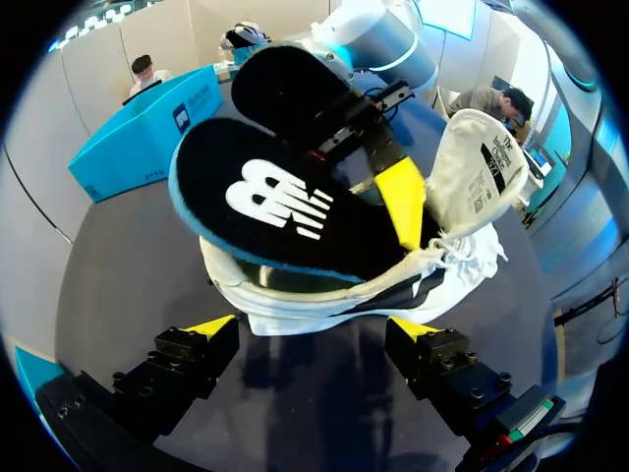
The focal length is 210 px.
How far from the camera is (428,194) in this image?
13.4 centimetres

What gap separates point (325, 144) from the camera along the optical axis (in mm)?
139

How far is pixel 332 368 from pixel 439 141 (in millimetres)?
467

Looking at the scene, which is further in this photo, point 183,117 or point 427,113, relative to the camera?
point 427,113

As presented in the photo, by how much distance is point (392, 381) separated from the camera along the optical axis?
0.495ft

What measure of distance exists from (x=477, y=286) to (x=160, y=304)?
381 mm

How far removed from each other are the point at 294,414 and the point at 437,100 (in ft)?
6.92

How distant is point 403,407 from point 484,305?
0.499 feet

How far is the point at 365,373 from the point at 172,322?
206 mm

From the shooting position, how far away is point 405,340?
84 millimetres

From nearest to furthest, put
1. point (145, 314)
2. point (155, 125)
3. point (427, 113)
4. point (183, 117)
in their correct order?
point (145, 314), point (155, 125), point (183, 117), point (427, 113)

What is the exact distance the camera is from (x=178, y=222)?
0.819 ft

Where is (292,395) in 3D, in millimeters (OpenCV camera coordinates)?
(-18, 138, 148)

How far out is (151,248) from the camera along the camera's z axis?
0.749ft

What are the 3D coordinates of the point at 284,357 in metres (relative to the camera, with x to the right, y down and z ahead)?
(-0.026, 0.106, 0.167)

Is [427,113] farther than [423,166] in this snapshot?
Yes

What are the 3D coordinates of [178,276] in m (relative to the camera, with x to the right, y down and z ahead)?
(-0.160, 0.042, 0.207)

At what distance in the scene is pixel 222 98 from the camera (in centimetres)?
48.4

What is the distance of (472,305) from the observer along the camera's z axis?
0.595ft

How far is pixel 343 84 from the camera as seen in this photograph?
113 millimetres

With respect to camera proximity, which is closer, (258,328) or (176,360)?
(176,360)

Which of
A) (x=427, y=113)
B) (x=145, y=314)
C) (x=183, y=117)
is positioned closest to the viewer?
(x=145, y=314)

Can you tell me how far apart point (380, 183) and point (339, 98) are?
75mm
